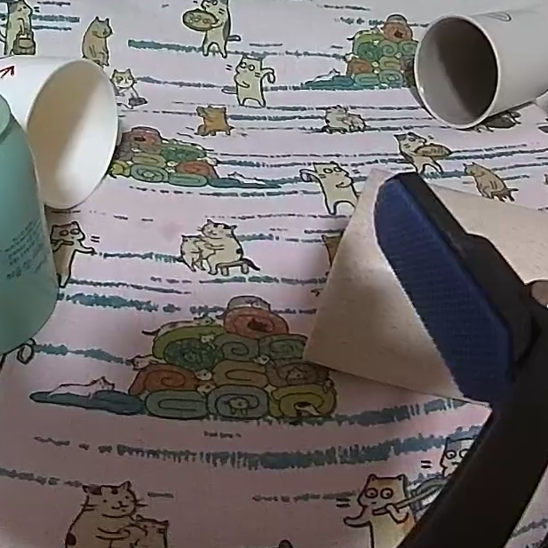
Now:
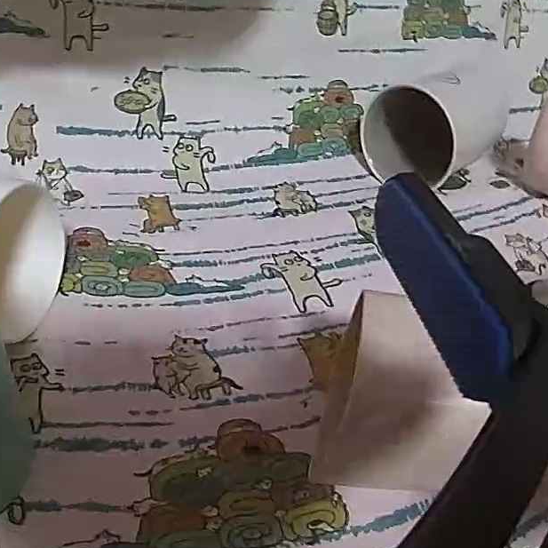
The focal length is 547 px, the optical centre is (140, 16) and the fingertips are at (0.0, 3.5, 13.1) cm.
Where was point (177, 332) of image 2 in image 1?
[210, 217]
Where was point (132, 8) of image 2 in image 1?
out of view
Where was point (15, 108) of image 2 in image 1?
[91, 21]
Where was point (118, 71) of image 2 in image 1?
out of view
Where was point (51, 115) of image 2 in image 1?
[125, 29]
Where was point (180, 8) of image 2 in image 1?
out of view
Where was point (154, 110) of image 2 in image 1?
[220, 30]
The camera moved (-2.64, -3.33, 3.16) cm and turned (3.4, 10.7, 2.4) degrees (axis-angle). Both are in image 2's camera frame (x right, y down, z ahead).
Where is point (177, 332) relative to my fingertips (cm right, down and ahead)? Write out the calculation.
Match in image 1: (210, 217)
Lens distortion: too large to triangulate
Estimated depth ≈ 23.2 cm
Right of the camera ≈ 1.8 cm
Down from the camera ≈ 15.3 cm
Offset = (right, down, depth) − fingertips = (1.8, 15.3, 23.2) − (0.0, 3.5, 13.1) = (1.8, 11.8, 10.1) cm
Between the fingers? no
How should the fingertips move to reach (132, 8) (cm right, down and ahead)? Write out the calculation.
Match in image 1: out of view, so can't triangulate
Estimated depth ≈ 38.6 cm
Right of the camera = (x − centre x) × depth / focal length = (132 − 140) × 38.6 / 547 = -0.6 cm
Down from the camera = (y − centre y) × depth / focal length = (8 − 16) × 38.6 / 547 = -0.6 cm
Offset = (right, down, depth) − fingertips = (-0.6, -0.6, 38.6) − (0.0, 3.5, 13.1) = (-0.6, -4.1, 25.5) cm
Between the fingers? no
